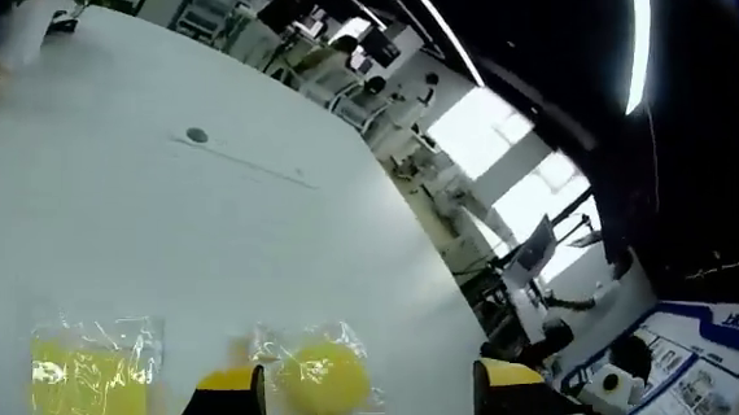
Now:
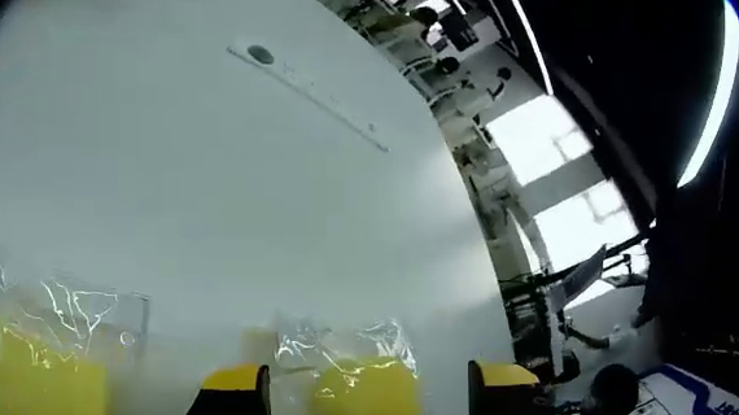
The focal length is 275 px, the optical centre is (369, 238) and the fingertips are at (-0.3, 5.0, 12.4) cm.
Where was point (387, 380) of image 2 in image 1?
[332, 359]
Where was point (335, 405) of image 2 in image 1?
[296, 384]
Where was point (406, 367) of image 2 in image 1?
[350, 350]
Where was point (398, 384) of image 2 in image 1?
[343, 362]
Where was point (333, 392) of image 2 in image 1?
[293, 375]
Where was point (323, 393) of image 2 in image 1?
[286, 376]
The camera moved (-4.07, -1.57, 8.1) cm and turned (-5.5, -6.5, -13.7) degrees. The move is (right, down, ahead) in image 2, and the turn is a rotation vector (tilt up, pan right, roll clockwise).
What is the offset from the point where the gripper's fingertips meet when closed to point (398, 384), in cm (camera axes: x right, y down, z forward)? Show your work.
Match in image 1: (343, 362)
Lens distortion: too large to triangulate
Depth by eye ≈ 17.6 cm
Right of the camera ≈ 2.1 cm
Down from the camera ≈ 10.4 cm
From the fingertips = (right, down, depth) - fingertips = (2.1, 10.4, 17.6) - (-0.3, 5.0, 12.4) = (2.4, 5.4, 5.2) cm
Is that point where the fingertips would close? no
